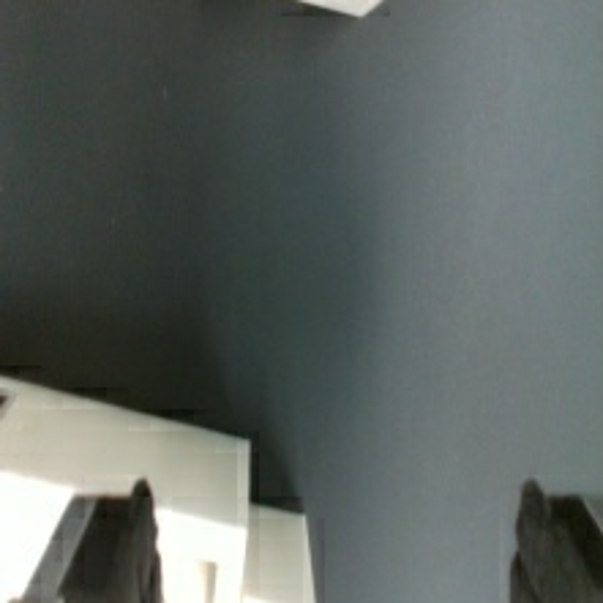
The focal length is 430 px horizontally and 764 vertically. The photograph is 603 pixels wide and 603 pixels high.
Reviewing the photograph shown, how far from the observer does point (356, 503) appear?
0.499 ft

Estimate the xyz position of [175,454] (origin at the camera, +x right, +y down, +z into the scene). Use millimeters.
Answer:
(-38, 26, 130)

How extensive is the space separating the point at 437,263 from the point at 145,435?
98 mm

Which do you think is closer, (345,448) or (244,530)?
(244,530)

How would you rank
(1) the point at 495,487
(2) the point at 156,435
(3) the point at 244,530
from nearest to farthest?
(3) the point at 244,530
(2) the point at 156,435
(1) the point at 495,487

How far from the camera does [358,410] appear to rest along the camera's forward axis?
147 mm

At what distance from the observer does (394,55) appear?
13.3cm

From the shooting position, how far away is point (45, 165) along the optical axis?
12.8cm

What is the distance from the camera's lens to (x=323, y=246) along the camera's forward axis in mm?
139

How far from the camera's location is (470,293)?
0.15 m

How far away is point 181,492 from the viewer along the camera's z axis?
0.376 feet

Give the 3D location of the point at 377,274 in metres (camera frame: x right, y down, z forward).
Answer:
(0.025, -0.005, 0.142)

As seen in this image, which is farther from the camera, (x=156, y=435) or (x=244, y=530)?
(x=156, y=435)

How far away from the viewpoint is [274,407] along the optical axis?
145mm

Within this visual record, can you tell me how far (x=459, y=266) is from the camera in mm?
144

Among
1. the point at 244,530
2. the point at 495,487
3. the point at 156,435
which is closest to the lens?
the point at 244,530

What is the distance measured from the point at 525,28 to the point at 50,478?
0.15 m

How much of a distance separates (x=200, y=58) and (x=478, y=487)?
12.5 centimetres

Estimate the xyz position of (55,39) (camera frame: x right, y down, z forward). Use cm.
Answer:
(-7.0, -4.2, 12.4)

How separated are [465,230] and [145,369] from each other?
0.11 metres

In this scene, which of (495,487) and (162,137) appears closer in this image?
(162,137)

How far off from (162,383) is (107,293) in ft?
0.07
